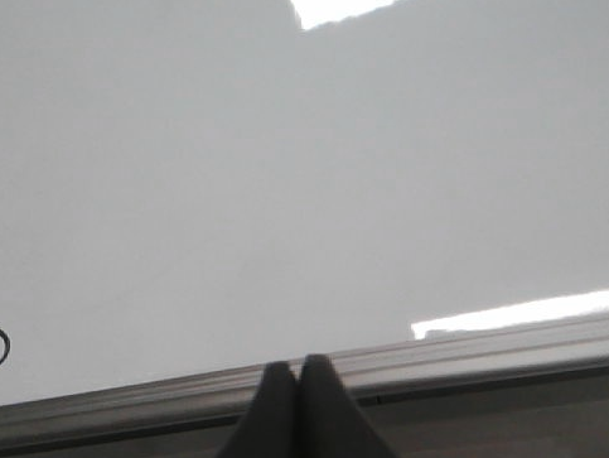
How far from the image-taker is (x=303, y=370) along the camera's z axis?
10.9cm

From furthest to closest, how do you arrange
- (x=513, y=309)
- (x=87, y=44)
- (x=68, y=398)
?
1. (x=87, y=44)
2. (x=68, y=398)
3. (x=513, y=309)

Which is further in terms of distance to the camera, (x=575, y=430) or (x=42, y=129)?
(x=42, y=129)

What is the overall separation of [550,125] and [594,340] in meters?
0.097

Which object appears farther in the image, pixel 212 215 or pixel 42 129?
pixel 42 129

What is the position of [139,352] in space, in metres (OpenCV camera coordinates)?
(-0.086, 0.064, 0.319)

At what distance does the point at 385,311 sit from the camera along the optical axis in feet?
0.956

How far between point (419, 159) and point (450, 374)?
0.101m

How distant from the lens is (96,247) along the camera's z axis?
1.099 feet

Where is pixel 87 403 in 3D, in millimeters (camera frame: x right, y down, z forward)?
(-113, 91, 322)

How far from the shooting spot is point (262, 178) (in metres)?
0.316

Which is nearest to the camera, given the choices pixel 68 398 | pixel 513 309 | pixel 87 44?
pixel 513 309

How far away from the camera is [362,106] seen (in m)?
0.308

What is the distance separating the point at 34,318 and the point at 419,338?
20.7 cm

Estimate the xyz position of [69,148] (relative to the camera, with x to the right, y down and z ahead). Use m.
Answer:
(-0.132, -0.045, 0.348)

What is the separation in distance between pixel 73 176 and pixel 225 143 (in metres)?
0.091

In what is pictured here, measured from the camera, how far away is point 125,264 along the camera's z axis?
0.329m

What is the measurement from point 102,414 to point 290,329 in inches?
4.28

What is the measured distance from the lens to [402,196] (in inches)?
11.69

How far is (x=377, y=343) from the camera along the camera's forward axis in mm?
290

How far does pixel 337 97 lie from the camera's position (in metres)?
0.312

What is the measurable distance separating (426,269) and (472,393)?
60 millimetres
